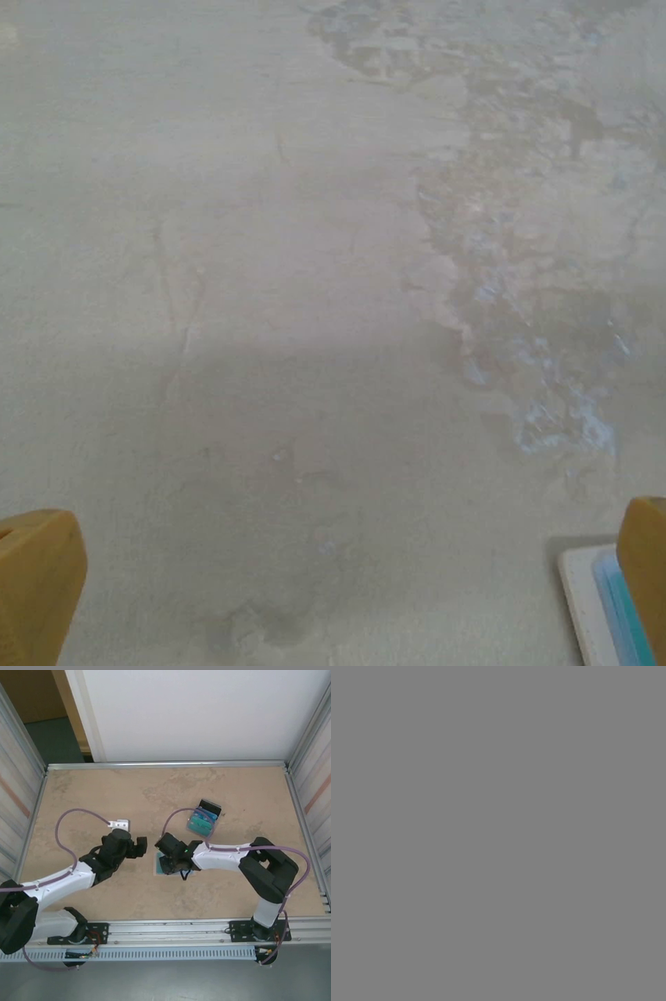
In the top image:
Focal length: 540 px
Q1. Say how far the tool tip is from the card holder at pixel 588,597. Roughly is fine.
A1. 14 cm.

